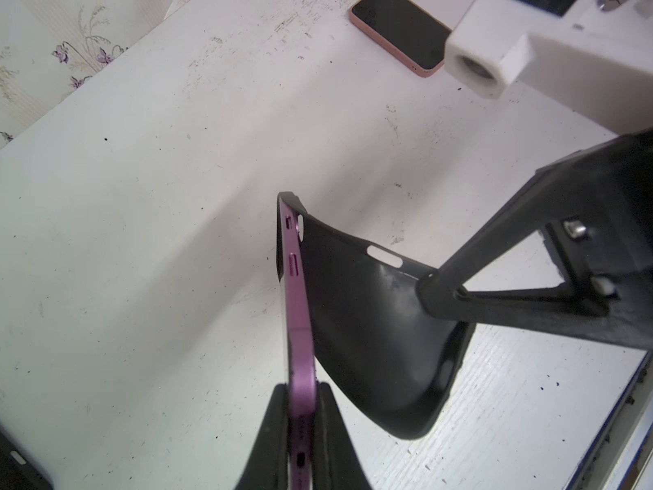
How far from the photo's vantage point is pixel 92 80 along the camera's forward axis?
371 mm

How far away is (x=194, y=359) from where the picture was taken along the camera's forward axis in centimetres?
27.5

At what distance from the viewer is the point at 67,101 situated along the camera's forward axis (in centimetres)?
36.2

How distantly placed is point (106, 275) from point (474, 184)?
17.12 inches

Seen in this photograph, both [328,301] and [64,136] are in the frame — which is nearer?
[328,301]

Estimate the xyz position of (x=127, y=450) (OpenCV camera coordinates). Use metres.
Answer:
(-0.193, 0.186, 0.252)

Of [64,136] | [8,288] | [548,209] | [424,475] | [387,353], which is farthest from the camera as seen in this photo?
[64,136]

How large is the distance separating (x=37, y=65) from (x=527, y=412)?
69.7 centimetres

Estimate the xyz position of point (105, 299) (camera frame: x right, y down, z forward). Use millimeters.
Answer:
(-249, 57, 289)

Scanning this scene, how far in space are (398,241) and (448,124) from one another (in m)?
0.16

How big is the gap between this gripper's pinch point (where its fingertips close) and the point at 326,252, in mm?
69

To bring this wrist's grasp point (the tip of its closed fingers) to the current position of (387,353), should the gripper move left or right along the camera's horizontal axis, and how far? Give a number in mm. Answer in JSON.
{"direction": "right", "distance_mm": 38}

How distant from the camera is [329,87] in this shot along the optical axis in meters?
0.37

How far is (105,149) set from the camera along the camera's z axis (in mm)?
340

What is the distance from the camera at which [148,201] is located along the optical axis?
0.32 meters

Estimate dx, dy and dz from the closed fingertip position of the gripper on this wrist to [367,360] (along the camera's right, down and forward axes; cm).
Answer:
(2.8, 0.3, 4.3)

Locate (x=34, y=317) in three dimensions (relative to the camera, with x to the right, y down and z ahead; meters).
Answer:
(-0.330, 0.076, 0.282)

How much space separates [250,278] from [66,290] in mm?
215

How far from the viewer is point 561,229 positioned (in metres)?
0.12

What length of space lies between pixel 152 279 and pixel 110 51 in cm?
36.2

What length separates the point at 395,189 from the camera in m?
0.33

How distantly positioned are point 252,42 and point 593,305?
1.497 feet

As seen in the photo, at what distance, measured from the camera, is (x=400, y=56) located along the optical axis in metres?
0.37

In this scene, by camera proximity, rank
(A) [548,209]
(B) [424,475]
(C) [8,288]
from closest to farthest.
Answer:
(A) [548,209] → (B) [424,475] → (C) [8,288]

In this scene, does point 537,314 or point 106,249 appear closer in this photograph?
point 537,314

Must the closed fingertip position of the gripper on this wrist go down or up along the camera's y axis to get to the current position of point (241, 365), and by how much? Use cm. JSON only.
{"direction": "down", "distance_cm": 6.4}
